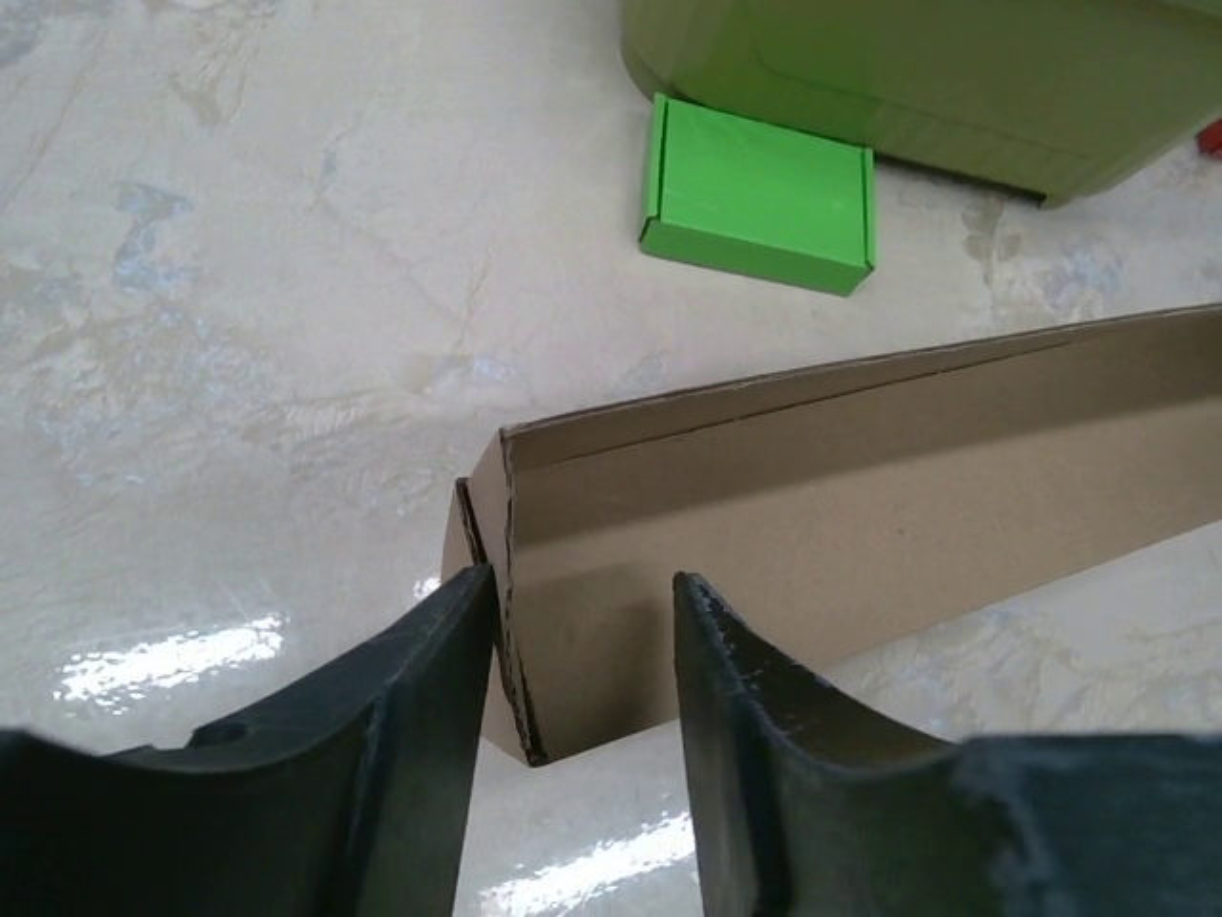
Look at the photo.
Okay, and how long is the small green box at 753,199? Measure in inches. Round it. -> 5 inches.
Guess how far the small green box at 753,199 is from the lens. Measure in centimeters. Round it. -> 40 centimeters.
